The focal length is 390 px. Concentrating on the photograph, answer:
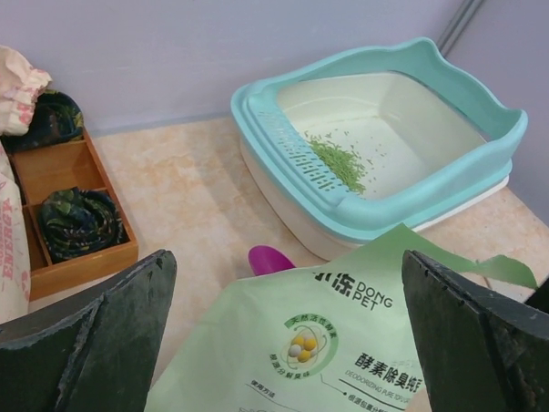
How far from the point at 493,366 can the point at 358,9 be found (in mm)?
752

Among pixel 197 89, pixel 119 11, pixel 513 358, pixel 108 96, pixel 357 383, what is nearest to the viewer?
pixel 513 358

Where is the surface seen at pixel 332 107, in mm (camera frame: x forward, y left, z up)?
(763, -113, 192)

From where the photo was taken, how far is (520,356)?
0.234ft

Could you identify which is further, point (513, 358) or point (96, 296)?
point (96, 296)

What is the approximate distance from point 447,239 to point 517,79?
42.9 centimetres

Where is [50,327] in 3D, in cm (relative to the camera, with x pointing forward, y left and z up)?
(7.8, 4.4, -2.4)

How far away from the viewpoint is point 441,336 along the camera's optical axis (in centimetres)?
10.9

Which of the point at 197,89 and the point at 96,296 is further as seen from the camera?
the point at 197,89

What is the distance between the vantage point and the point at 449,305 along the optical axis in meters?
0.104

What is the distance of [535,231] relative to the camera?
0.763 meters

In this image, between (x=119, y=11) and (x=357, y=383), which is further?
(x=119, y=11)

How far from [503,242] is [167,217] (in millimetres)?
602

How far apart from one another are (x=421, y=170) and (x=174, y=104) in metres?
0.484

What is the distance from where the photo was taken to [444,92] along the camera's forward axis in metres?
0.769

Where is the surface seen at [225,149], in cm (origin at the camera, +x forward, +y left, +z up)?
(65.5, 8.1, 9.2)

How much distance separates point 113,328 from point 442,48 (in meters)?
1.036

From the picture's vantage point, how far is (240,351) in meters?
0.264

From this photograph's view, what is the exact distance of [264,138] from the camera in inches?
21.07

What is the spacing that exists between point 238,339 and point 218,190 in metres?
0.354

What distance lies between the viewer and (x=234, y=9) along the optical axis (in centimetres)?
58.5

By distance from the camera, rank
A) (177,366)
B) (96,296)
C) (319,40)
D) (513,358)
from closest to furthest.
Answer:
(513,358) < (96,296) < (177,366) < (319,40)

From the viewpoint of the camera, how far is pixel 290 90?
660mm
